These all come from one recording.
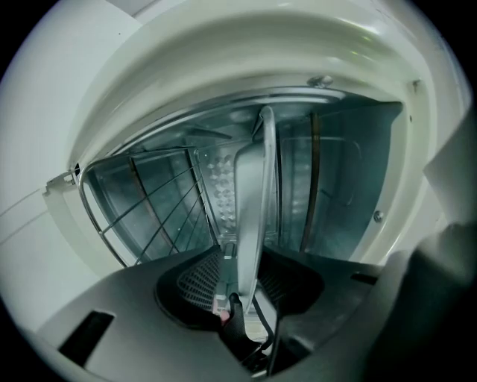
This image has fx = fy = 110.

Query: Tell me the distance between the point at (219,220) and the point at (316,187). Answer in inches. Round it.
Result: Roughly 12 inches.
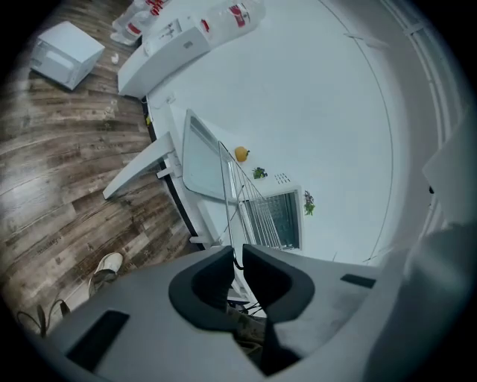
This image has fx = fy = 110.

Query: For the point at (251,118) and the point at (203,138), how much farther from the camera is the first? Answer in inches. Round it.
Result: Roughly 14 inches.
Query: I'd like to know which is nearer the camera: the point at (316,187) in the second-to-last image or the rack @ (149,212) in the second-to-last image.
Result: The point at (316,187) in the second-to-last image.
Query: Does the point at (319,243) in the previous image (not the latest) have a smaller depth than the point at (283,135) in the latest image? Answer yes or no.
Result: Yes.
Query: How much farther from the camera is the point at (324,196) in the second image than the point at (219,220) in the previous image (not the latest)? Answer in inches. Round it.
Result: 16 inches.
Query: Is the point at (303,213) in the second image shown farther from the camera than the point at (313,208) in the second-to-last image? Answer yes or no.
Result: Yes.
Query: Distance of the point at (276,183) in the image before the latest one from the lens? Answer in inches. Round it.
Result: Roughly 11 inches.
